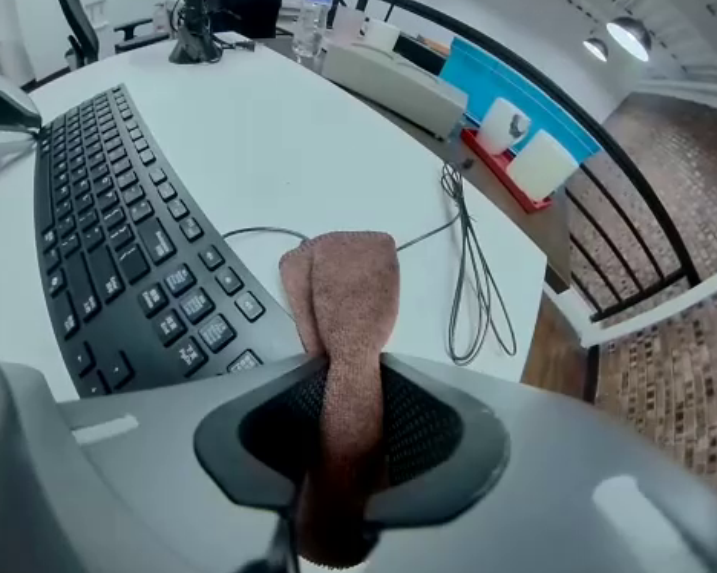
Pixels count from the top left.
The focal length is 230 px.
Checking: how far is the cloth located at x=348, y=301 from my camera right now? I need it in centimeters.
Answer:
11.0 centimeters.
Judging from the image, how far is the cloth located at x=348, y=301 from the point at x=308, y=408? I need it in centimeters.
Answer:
4.9 centimeters.
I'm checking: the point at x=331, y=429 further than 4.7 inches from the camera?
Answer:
No.
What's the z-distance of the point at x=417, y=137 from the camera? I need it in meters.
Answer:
0.295 meters.
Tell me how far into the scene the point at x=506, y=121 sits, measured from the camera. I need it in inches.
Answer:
11.6 inches.
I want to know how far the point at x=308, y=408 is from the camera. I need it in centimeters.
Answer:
8.5 centimeters.
